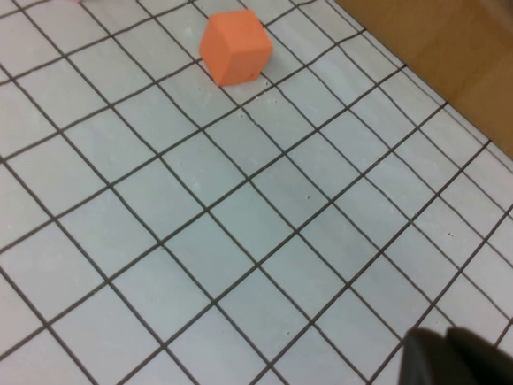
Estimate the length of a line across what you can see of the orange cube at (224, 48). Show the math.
Physical size ≈ 5.3 cm
Edge pixels: (200, 54), (269, 40)
Size in pixels = √((269 − 200)² + (54 − 40)²) = 70 px
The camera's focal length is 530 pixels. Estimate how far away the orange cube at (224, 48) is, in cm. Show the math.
Depth = focal length × physical size / size in pixels = 530 × 5.3 / 70 = 40.1 cm
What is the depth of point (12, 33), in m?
0.360
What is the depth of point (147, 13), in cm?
40.8
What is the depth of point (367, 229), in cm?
37.7
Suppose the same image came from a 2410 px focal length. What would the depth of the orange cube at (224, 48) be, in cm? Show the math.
Depth = focal length × physical size / size in pixels = 2410 × 5.3 / 70 = 182.5 cm
